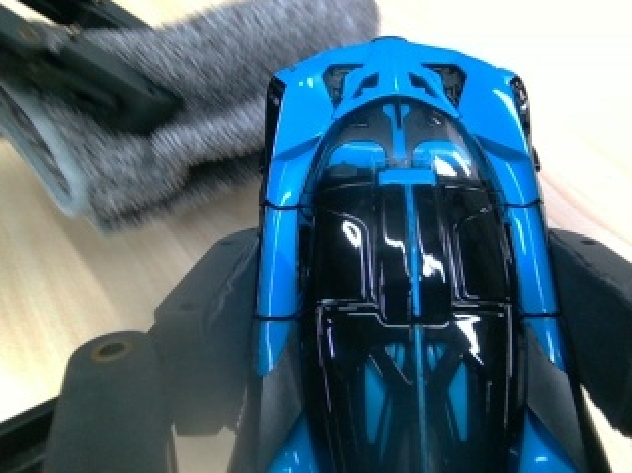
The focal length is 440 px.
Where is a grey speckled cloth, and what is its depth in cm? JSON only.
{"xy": [119, 177], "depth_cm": 14.8}
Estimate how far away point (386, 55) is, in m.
0.099
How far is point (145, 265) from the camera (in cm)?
19.9
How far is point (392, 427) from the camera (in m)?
0.071
